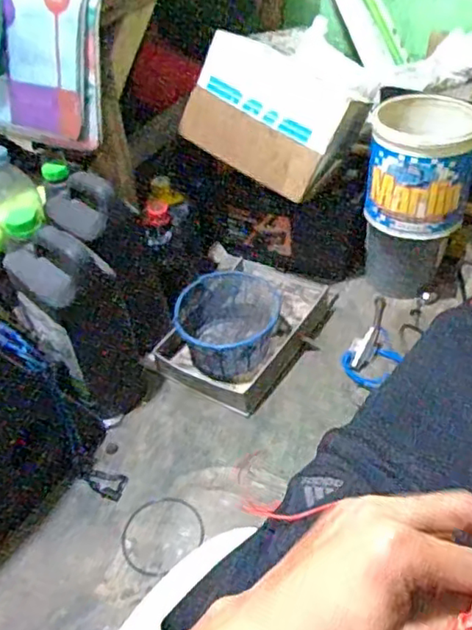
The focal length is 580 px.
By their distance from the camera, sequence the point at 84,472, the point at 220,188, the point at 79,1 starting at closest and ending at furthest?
the point at 79,1 → the point at 84,472 → the point at 220,188

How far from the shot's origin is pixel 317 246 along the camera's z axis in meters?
1.198

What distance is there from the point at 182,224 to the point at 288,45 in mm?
547

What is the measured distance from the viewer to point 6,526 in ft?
2.813

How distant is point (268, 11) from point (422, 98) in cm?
55.2

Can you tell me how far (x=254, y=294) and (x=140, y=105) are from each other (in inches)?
15.97

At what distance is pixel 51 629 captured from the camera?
0.752 m

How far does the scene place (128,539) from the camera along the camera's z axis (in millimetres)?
828

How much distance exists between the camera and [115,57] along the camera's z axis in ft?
2.894

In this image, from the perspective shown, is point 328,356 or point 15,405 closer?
point 15,405

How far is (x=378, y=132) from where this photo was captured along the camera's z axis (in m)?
0.950

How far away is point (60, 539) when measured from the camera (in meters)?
0.841

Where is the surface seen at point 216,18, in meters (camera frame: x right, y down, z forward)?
(-0.037, -0.566, 1.103)

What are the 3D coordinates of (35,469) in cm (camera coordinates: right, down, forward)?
(-29.7, 22.9, 87.9)

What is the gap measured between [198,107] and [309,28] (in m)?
0.465

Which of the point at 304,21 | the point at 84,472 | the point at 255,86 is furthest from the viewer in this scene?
the point at 304,21

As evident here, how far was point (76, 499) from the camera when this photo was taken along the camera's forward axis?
88.8 cm

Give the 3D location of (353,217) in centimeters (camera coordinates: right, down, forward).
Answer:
(23.8, -19.7, 117.2)

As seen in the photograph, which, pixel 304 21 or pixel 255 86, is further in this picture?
pixel 304 21

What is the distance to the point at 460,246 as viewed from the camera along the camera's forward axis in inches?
43.50

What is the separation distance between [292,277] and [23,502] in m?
0.646

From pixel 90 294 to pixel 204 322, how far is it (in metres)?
0.288

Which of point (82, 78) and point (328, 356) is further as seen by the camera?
point (328, 356)
